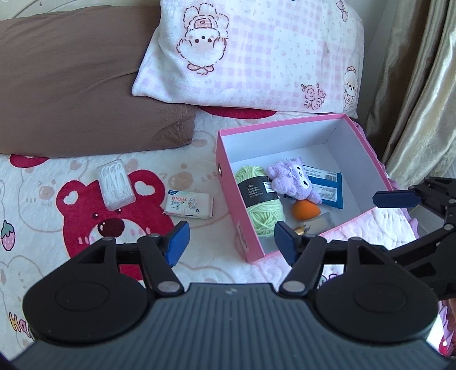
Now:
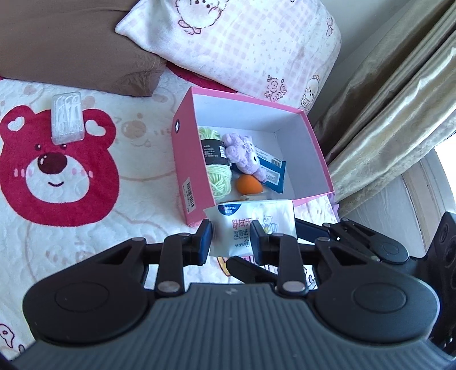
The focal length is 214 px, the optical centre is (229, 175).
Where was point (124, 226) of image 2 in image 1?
[187, 273]
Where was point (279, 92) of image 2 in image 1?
[318, 98]
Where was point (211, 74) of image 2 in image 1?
[243, 103]
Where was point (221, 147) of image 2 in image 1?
[265, 182]
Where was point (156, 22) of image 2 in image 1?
[167, 74]
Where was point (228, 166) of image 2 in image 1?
[277, 199]
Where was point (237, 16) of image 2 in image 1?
[244, 38]
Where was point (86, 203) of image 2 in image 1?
hidden
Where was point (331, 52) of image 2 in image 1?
[356, 36]
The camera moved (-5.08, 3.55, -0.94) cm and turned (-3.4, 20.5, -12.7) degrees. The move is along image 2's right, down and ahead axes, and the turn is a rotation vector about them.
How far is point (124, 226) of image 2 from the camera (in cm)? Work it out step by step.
In image 1: (187, 273)
Lens distortion: too large to triangulate
Estimated depth ≈ 28.1 cm
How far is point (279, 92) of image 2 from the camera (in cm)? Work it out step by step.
In image 1: (318, 98)
Lens distortion: too large to triangulate
Estimated depth ≈ 55.5 cm
